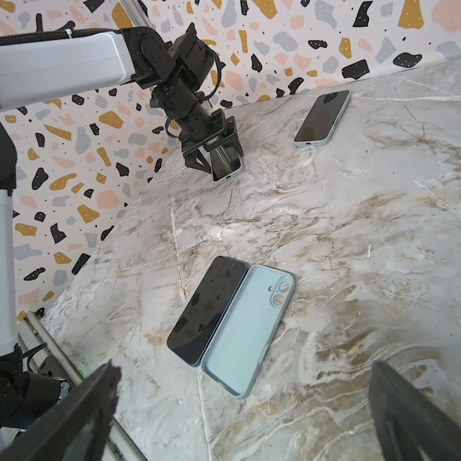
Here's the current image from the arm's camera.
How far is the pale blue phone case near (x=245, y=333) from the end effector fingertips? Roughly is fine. around 10 inches
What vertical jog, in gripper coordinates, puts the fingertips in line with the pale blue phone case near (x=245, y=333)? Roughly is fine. down by 7 inches
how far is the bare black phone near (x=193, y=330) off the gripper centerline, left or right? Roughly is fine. left by 3 inches
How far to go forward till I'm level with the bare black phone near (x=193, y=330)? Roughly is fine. around 8 inches
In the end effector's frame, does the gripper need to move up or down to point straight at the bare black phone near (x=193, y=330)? down
